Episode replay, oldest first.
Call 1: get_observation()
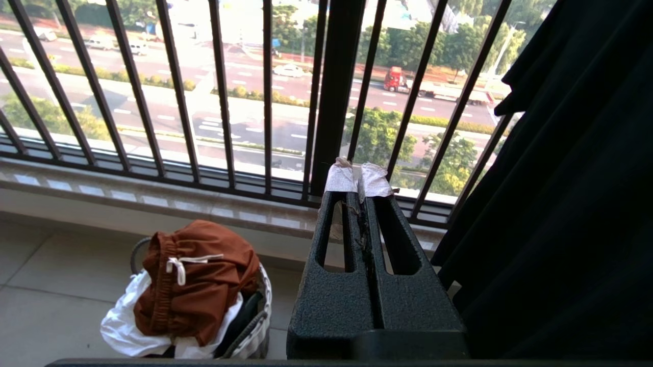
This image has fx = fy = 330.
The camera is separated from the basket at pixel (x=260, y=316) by 823 millimetres.
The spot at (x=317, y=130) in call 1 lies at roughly 998 millimetres from the camera.
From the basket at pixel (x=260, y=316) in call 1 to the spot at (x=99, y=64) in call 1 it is 820 millimetres.
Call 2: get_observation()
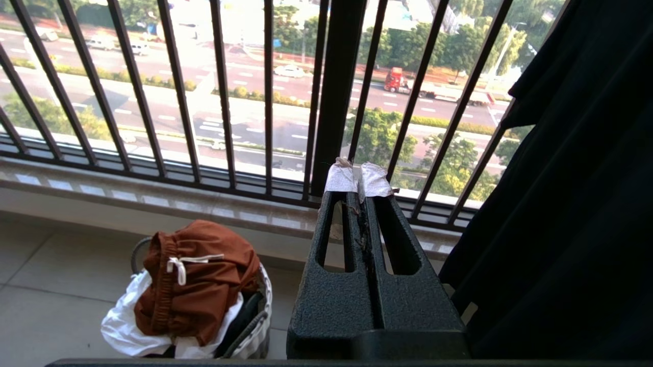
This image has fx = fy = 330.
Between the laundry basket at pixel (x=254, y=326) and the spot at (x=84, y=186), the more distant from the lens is the spot at (x=84, y=186).
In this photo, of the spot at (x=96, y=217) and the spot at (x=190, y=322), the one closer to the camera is the spot at (x=190, y=322).
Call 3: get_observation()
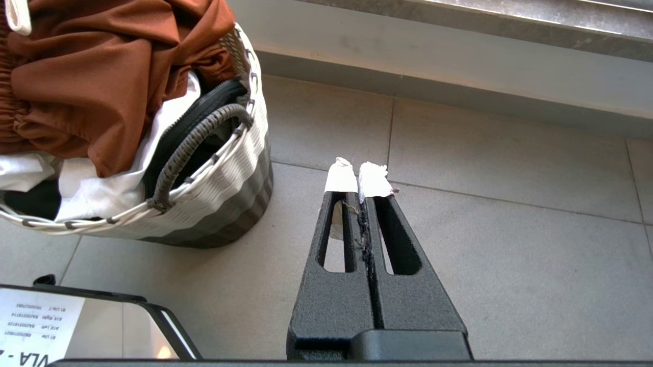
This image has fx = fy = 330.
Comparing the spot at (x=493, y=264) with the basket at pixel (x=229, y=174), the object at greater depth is the spot at (x=493, y=264).
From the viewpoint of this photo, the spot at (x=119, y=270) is 645 millimetres away.
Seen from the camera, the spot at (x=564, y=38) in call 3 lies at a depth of 604 millimetres.
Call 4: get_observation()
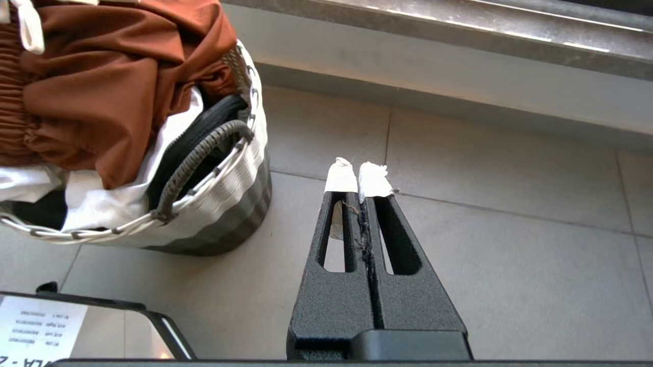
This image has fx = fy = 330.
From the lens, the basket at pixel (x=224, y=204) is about 444 millimetres away.
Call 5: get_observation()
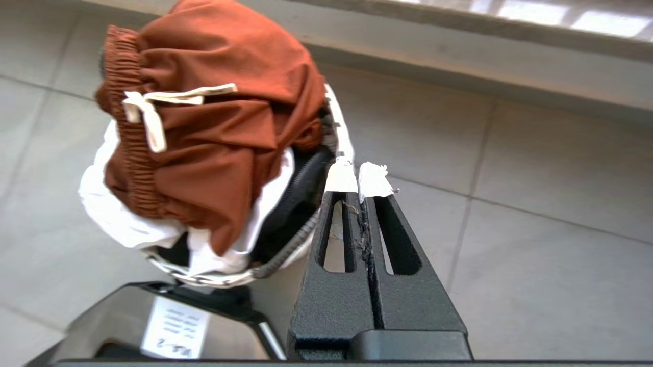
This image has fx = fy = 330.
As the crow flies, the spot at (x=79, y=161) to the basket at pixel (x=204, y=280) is 736 millimetres.
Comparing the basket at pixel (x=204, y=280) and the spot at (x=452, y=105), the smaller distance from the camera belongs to the basket at pixel (x=204, y=280).
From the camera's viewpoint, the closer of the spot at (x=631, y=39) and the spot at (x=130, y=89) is the spot at (x=130, y=89).
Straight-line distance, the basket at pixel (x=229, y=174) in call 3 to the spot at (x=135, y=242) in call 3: 395 millimetres.
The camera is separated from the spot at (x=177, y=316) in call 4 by 636 millimetres.
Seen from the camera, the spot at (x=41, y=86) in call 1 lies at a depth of 1004 millimetres.
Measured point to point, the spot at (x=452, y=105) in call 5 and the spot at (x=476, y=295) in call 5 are 433 millimetres apart.
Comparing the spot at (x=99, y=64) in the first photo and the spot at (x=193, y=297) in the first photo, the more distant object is the spot at (x=99, y=64) in the first photo.
